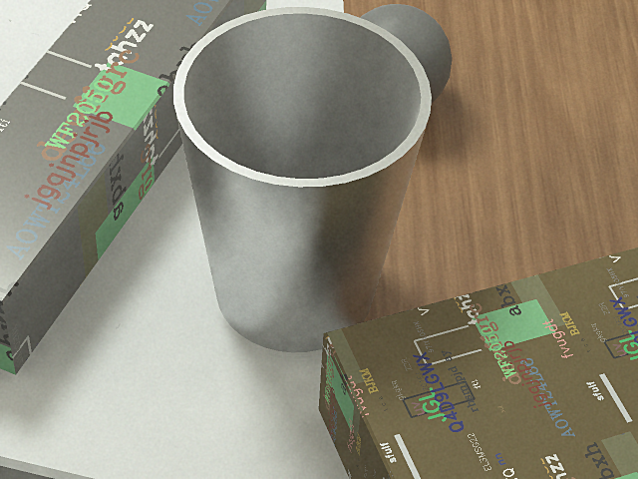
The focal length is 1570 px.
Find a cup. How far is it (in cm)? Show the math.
Location: (299, 126)
Endpoints: (196, 201), (418, 152)
Size in the image = sqrt((418 - 196)^2 + (201 - 152)^2) = 227 px
Physical size ≈ 6.7 cm
Distance from the camera = focal length * physical size / size in the image = 1570 * 6.7 / 227 = 46.3 cm
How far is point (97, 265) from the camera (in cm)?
51.8
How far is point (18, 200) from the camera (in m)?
0.49
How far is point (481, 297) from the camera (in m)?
0.46
